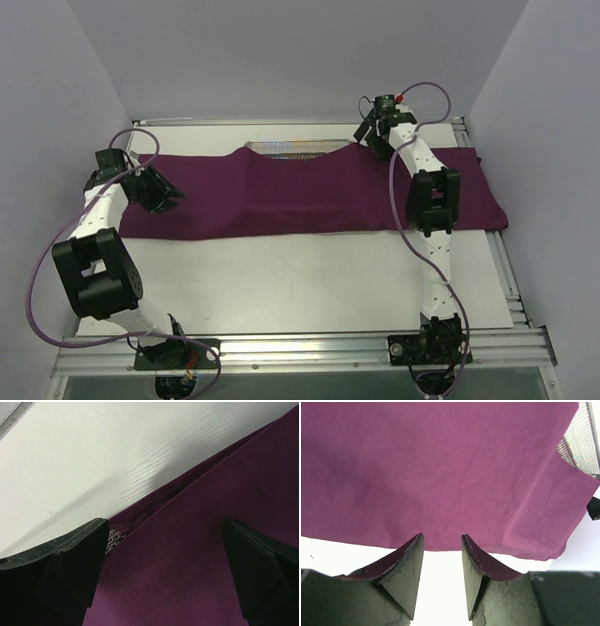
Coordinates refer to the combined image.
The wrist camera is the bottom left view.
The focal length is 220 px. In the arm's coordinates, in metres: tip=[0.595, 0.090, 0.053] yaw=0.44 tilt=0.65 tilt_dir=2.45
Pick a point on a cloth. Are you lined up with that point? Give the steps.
Cloth: pixel (239, 499)
Spot straight below the gripper: (161, 520)
Gap right in the picture ≈ 0.049 m
Gap up in the picture ≈ 0.015 m
Picture right, in the arm's axes = (cos(yaw), sin(yaw)) = (cos(0.44), sin(0.44)) = (0.905, 0.426)
Picture up, in the arm's axes = (-sin(yaw), cos(yaw)) = (-0.426, 0.905)
Move = gap right * picture right + gap up * picture up = 0.049 * (0.905, 0.426) + 0.015 * (-0.426, 0.905) = (0.038, 0.034) m
New position = tip + move = (0.595, 0.090) + (0.038, 0.034) = (0.633, 0.124) m
Distance to move = sqrt(0.038^2 + 0.034^2) = 0.051 m
Lined up (within 0.02 m)? 0.051 >= 0.02, so no
